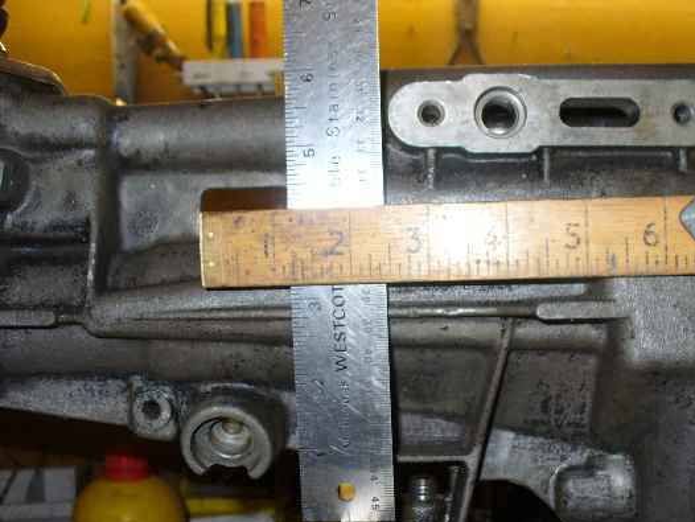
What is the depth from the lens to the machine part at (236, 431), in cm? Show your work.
Opposite edges: (178, 437), (281, 437)
Actual span across the view: about 3.6 cm
Span in the image = 281 - 178 = 103 px
Focal length: about 900 px
Distance from the camera = focal length * actual span / span in the image = 900 * 3.6 / 103 = 31.5 cm
